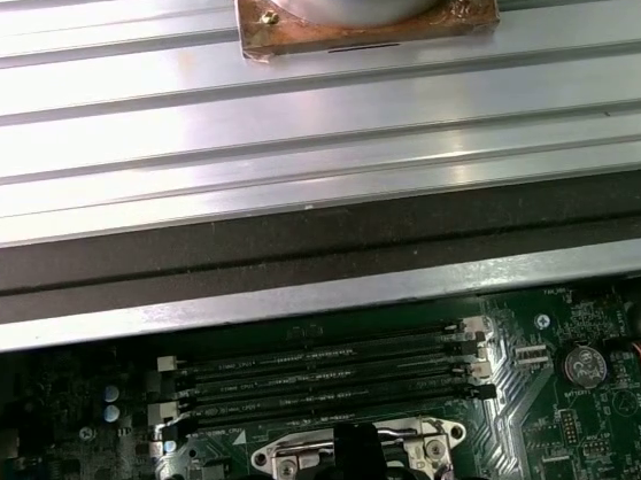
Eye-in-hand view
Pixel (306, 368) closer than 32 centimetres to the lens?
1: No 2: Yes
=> 2
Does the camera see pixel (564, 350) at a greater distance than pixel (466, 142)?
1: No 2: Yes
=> 1
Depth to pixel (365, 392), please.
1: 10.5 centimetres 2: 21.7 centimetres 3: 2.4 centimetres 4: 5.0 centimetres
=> 2
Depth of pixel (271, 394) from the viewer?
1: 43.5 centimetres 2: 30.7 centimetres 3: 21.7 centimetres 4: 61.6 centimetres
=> 3
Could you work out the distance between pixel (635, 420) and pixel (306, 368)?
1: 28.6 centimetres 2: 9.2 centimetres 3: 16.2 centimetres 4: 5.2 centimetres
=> 3
